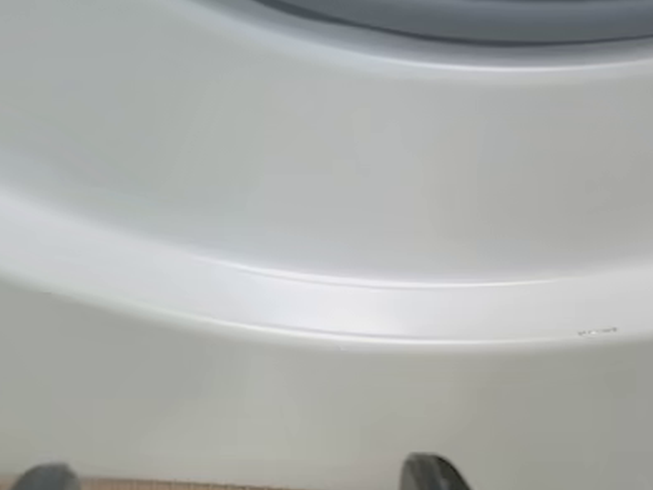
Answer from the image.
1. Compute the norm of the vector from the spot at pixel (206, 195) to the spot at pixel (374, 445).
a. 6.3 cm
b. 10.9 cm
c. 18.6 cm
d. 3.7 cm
b
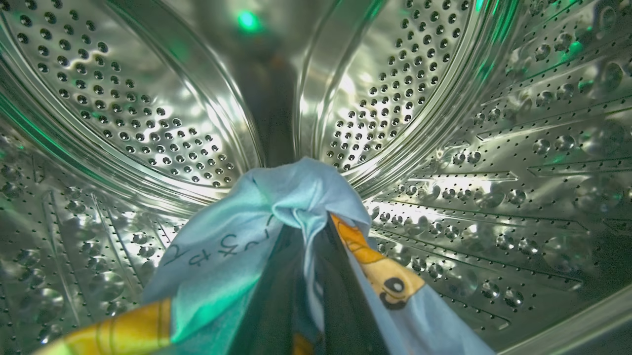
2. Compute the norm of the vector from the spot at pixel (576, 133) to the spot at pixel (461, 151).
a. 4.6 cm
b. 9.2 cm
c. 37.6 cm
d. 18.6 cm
b
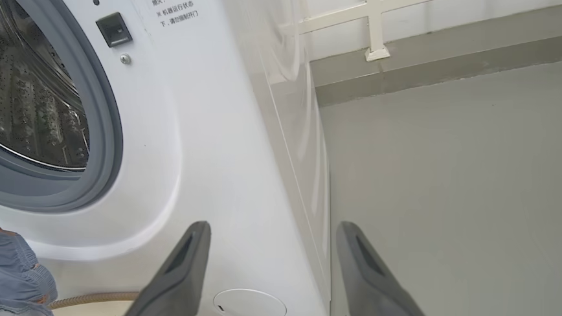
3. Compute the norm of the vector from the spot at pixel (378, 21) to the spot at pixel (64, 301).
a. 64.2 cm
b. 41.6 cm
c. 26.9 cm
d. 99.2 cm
d
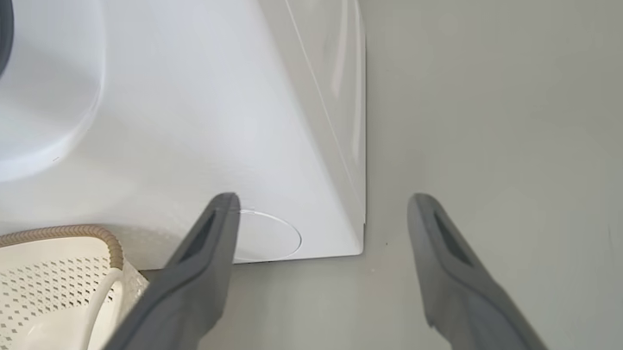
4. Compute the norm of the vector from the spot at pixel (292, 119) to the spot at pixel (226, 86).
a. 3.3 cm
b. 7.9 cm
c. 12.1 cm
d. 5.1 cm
d
